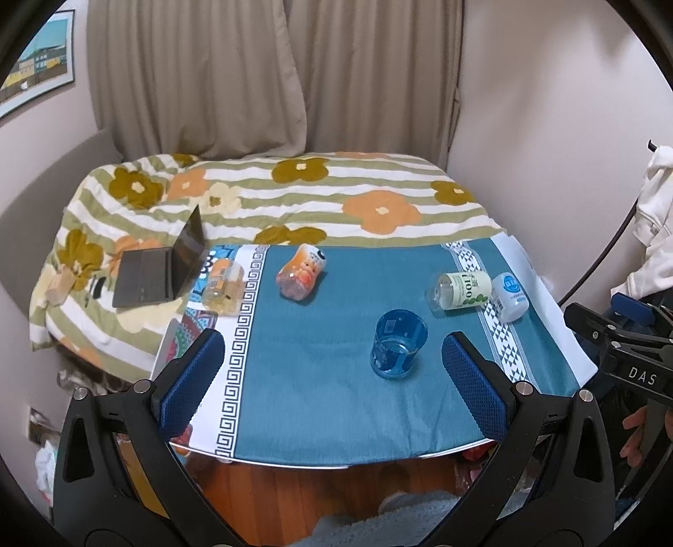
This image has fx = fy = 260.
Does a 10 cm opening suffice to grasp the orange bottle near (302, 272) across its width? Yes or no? Yes
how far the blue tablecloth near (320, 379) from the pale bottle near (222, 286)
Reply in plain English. Taking depth into account, the blue tablecloth and the pale bottle near (222, 286) are 20.1 cm apart.
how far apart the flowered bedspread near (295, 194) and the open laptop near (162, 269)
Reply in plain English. The estimated distance from the open laptop to the flowered bedspread is 58.7 cm.
